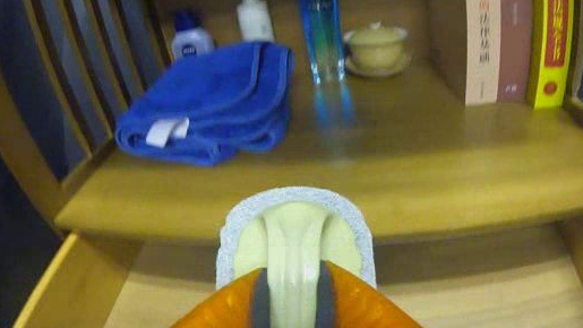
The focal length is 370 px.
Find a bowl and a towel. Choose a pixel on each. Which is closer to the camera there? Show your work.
Bowl: pixel (378, 41), depth ≈ 46.8 cm
Towel: pixel (212, 112), depth ≈ 36.8 cm
Compare the depths: 36.8 < 46.8
Closer: towel
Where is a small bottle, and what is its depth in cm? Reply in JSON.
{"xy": [191, 41], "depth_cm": 53.5}
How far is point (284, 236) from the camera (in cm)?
13.8
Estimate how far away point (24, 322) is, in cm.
21.0
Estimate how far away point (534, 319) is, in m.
0.24
